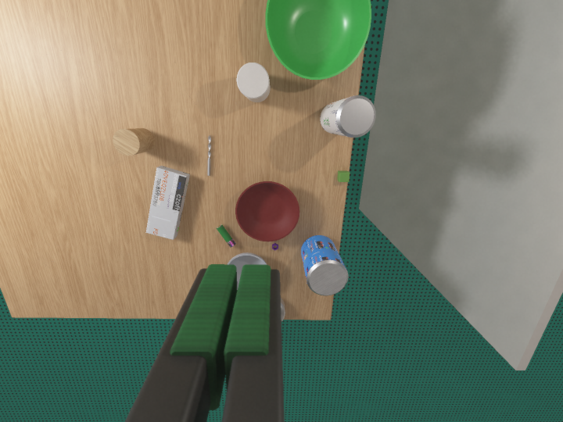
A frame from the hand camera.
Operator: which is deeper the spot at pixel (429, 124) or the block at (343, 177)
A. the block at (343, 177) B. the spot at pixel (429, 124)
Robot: B
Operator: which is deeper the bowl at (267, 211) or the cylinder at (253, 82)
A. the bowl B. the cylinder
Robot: A
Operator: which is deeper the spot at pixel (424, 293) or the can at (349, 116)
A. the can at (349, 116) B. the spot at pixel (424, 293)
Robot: B
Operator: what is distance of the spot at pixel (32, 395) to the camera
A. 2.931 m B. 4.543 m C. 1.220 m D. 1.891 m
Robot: D
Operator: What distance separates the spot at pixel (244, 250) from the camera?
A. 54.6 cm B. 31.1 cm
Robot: A
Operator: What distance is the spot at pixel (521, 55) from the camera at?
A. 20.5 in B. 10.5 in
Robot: A
